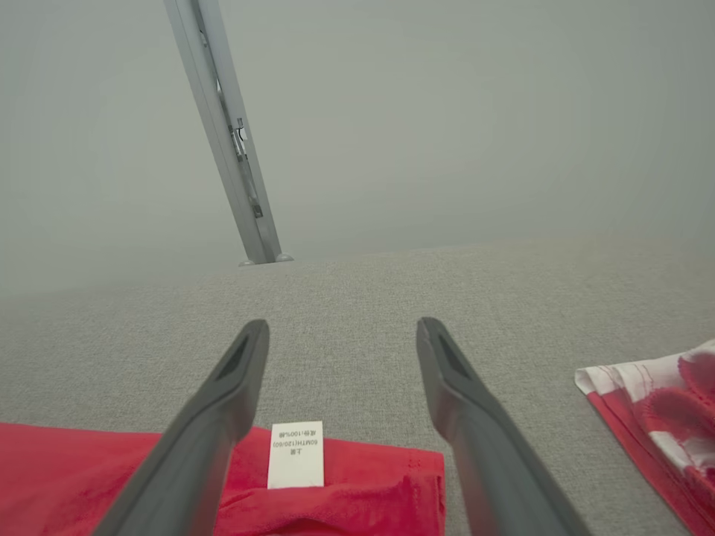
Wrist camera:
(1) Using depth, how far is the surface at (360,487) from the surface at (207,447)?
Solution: About 112 mm, straight-line.
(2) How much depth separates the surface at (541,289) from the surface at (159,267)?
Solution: My estimate is 452 mm.
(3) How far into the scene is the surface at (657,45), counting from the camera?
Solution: About 564 mm from the camera.
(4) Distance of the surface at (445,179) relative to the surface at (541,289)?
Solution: It's about 389 mm.
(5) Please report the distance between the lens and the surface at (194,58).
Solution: Close to 599 mm.
